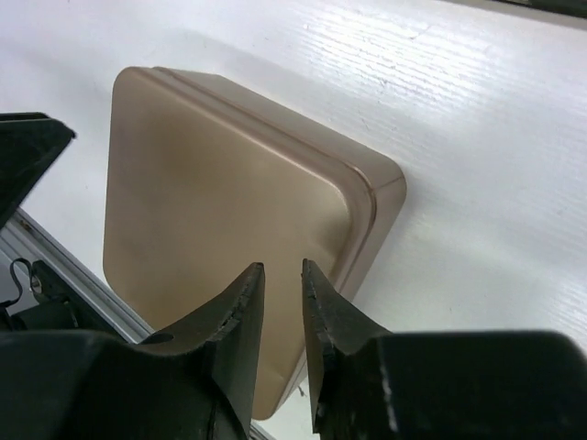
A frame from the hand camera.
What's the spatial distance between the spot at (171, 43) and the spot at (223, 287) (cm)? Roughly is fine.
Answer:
Going straight from the spot at (171, 43) to the spot at (223, 287) covers 21 centimeters.
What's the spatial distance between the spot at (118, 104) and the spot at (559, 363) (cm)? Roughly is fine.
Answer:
Going straight from the spot at (118, 104) to the spot at (559, 363) covers 25 centimeters.
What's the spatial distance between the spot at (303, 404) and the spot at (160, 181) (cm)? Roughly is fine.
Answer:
Going straight from the spot at (303, 404) to the spot at (160, 181) covers 22 centimeters.
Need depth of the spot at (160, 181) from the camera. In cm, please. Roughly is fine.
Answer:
The picture puts the spot at (160, 181) at a depth of 22 centimeters.
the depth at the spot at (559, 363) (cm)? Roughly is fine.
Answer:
From the lens, the spot at (559, 363) is about 3 centimeters away.
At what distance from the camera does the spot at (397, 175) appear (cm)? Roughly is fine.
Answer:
The distance from the camera to the spot at (397, 175) is 20 centimeters.
